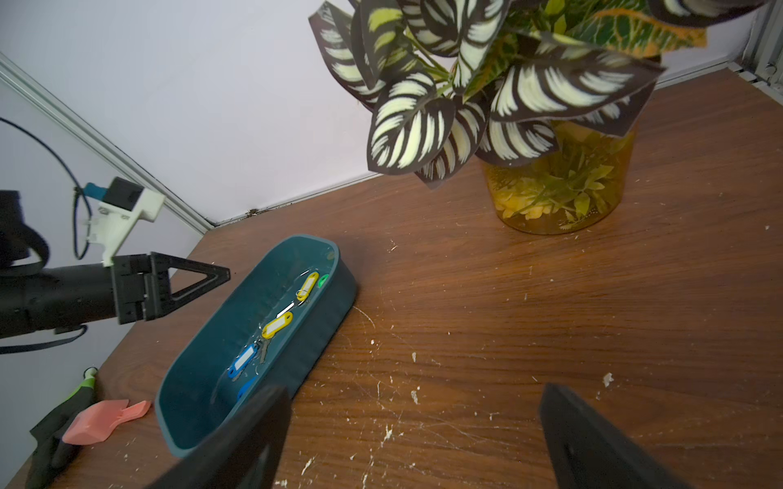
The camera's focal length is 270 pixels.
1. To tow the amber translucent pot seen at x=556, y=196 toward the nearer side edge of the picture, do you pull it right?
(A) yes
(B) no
(A)
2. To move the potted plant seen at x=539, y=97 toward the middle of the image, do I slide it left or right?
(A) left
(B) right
(A)
